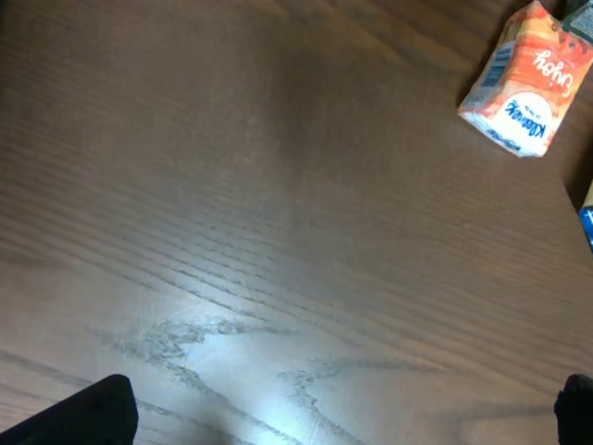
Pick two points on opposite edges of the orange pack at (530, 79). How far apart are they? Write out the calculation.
Physical size ~ 5.2 cm
Endpoints: (492, 58), (570, 102)
Size in pixels = sqrt((570 - 492)**2 + (102 - 58)**2) = 90 px
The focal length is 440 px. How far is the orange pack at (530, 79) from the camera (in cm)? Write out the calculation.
Depth = focal length * physical size / size in pixels = 440 * 5.2 / 90 = 25.4 cm
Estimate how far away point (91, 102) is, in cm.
24.6
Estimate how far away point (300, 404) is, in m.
0.291
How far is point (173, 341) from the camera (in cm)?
27.3
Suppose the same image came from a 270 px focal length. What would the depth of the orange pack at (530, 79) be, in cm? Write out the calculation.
Depth = focal length * physical size / size in pixels = 270 * 5.2 / 90 = 15.6 cm
